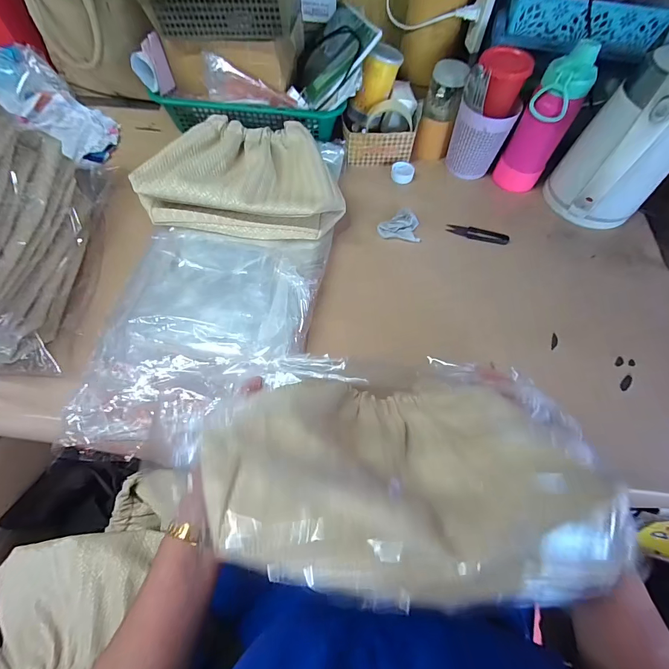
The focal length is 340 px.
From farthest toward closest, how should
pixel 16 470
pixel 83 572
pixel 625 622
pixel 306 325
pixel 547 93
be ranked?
pixel 16 470, pixel 83 572, pixel 547 93, pixel 306 325, pixel 625 622

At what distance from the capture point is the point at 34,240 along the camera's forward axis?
0.439 meters

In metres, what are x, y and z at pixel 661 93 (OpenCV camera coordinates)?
(0.411, -0.303, 0.428)

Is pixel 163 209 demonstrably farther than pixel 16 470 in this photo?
No

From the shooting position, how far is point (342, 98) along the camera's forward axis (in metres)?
0.585

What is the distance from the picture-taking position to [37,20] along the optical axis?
0.564 metres

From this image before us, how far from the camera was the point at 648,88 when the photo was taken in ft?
1.561

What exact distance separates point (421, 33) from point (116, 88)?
601 mm

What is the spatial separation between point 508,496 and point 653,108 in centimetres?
52.7

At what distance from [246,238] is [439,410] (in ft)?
1.222

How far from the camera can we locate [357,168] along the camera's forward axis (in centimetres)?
65.1

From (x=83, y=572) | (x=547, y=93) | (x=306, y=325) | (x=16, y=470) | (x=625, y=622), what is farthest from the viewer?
(x=16, y=470)

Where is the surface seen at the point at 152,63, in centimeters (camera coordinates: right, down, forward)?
(-30.4, -45.2, 56.9)

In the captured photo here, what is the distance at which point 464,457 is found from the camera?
12.17 inches

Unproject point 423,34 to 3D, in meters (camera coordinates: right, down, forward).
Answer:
(0.156, -0.525, 0.597)

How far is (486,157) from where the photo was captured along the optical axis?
2.059 ft

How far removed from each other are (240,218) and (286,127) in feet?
0.640

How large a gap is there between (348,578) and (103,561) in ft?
1.905

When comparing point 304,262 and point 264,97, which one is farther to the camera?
point 264,97

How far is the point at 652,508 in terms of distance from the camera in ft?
1.437

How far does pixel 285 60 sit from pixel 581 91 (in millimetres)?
479

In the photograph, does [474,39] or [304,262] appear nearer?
[304,262]

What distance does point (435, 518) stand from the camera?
0.258 m
